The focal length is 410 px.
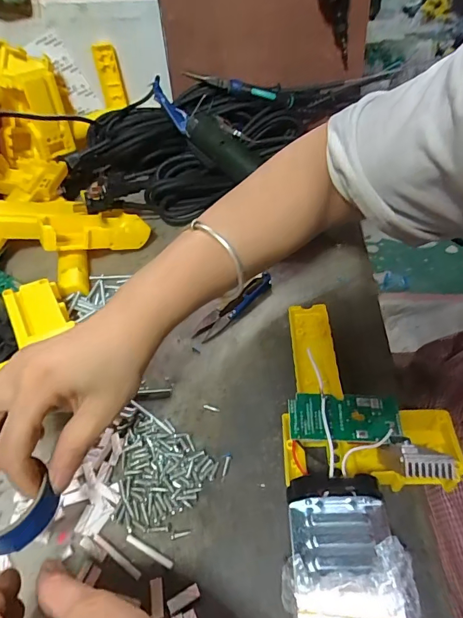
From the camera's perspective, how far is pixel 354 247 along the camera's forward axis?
0.460 metres

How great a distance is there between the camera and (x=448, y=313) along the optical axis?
1.390 metres

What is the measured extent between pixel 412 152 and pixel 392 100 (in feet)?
0.153

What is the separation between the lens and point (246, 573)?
25.7cm

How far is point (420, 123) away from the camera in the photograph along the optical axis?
0.269m

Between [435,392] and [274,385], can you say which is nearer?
[274,385]

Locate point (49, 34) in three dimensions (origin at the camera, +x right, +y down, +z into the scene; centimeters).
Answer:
(-26.1, -39.3, 58.7)

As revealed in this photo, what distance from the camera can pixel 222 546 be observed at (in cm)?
26.9

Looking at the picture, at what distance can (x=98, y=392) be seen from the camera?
250 mm

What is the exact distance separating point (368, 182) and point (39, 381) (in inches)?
10.39

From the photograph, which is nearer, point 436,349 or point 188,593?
point 188,593

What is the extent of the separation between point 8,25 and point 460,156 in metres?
0.638

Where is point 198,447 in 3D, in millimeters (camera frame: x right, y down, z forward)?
(-25, 107, 316)

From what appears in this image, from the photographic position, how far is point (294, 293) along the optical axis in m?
0.417

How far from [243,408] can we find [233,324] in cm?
8.9

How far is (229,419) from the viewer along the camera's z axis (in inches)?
13.02

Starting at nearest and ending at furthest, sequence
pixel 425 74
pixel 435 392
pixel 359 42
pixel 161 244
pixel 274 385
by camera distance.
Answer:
pixel 425 74, pixel 274 385, pixel 435 392, pixel 161 244, pixel 359 42

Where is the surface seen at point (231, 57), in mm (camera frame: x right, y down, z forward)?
(0, -414, 674)

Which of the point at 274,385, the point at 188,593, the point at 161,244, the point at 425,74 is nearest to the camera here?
the point at 188,593

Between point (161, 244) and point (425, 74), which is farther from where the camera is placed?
point (161, 244)

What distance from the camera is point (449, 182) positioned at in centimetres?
27.9

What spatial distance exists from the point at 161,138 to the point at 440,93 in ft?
1.280

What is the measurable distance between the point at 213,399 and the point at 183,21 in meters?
0.545
